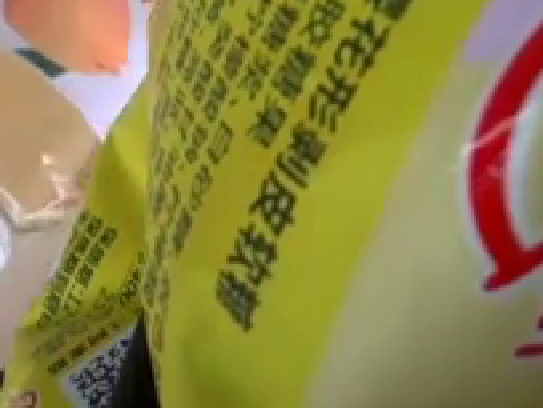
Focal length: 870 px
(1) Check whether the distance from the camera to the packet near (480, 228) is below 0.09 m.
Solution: Yes
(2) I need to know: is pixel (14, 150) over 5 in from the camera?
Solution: Yes
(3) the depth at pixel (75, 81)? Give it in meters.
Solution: About 0.265 m
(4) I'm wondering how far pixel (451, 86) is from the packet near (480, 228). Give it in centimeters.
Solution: About 0.9 cm
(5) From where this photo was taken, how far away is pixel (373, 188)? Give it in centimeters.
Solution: About 6.0 cm
